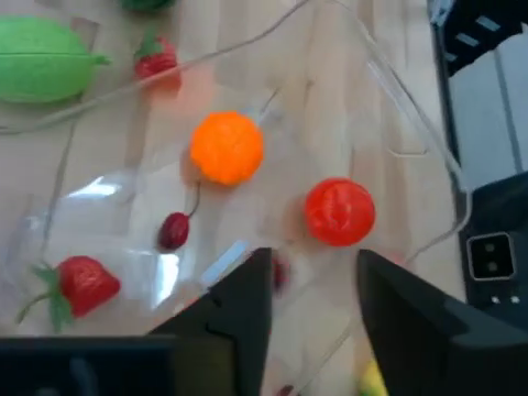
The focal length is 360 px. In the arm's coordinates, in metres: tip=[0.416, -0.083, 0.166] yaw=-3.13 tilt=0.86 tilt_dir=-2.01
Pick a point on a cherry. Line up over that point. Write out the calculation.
Cherry: pixel (174, 231)
Where the gripper would land: (194, 310)
Offset right in the image ≈ -0.022 m
Offset up in the image ≈ 0.046 m
Image right, in the arm's axes = (cos(yaw), sin(yaw)) = (cos(-3.13), sin(-3.13)) = (-1.000, -0.012)
Image up, in the arm's axes = (-sin(yaw), cos(yaw)) = (0.012, -1.000)
Move = offset right × image right + offset up × image up = -0.022 × (-1.000, -0.012) + 0.046 × (0.012, -1.000) = (0.023, -0.046) m
Target = tip + move = (0.416, -0.083) + (0.023, -0.046) = (0.439, -0.129) m
Distance to move = √(0.023² + (-0.046)²) = 0.051 m
Lined up before moving (within 0.02 m)? 0.051 ≥ 0.02, so no
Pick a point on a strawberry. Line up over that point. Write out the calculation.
Strawberry: pixel (83, 283)
Where the gripper would land: (194, 310)
Offset right in the image ≈ -0.068 m
Offset up in the image ≈ 0.008 m
Image right, in the arm's axes = (cos(yaw), sin(yaw)) = (cos(-3.13), sin(-3.13)) = (-1.000, -0.012)
Image up, in the arm's axes = (-sin(yaw), cos(yaw)) = (0.012, -1.000)
Move = offset right × image right + offset up × image up = -0.068 × (-1.000, -0.012) + 0.008 × (0.012, -1.000) = (0.068, -0.007) m
Target = tip + move = (0.416, -0.083) + (0.068, -0.007) = (0.484, -0.090) m
Distance to move = √(0.068² + (-0.007)²) = 0.068 m
Lined up before moving (within 0.02 m)? 0.068 ≥ 0.02, so no
